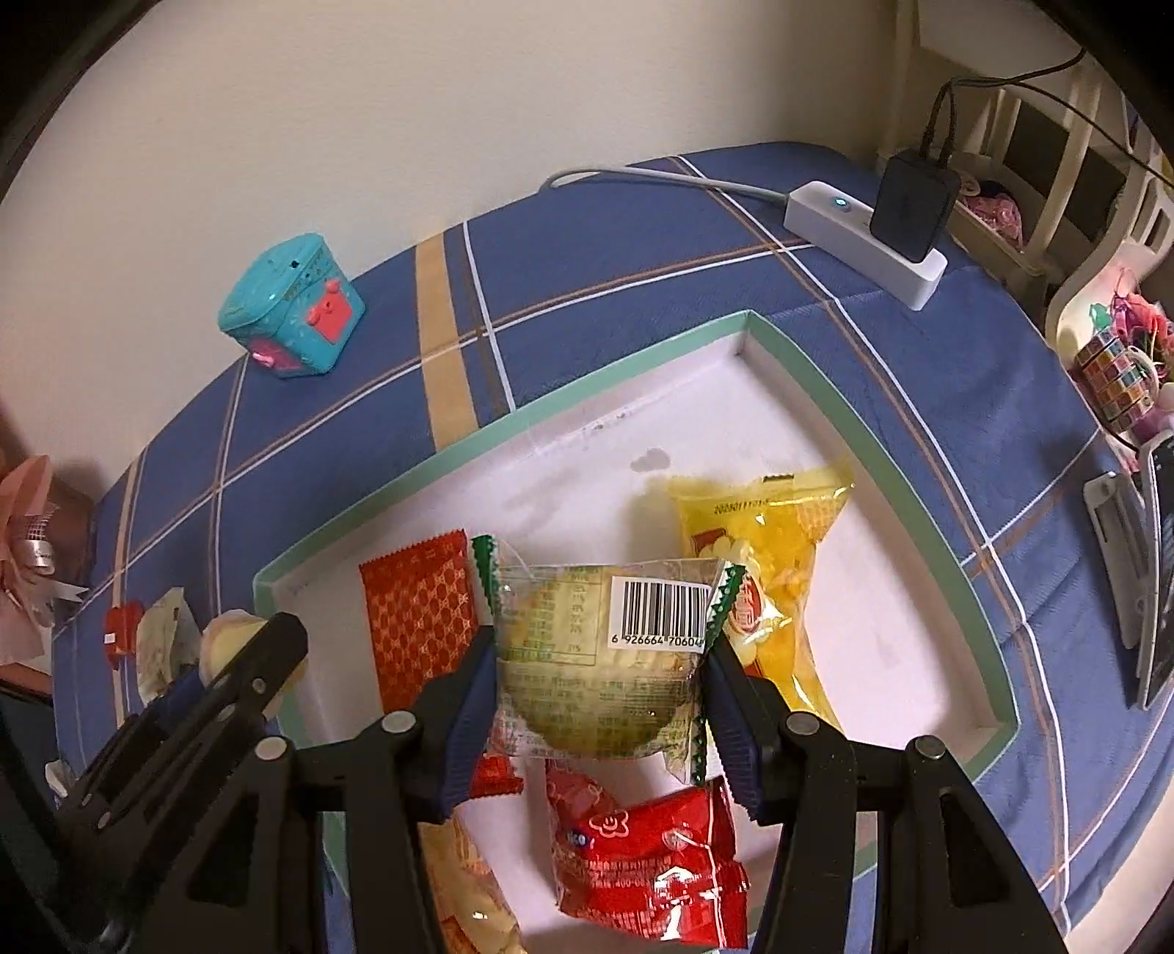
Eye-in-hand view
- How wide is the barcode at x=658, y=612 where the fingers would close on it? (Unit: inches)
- 0.9 in.
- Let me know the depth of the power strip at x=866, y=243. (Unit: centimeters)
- 21.1 cm.
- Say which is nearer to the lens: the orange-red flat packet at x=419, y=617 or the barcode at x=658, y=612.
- The barcode.
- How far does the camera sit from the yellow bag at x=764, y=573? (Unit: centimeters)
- 12.8 cm.
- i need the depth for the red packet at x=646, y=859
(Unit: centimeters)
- 11.0 cm.
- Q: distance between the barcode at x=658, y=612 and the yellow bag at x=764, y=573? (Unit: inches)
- 1.6 in.
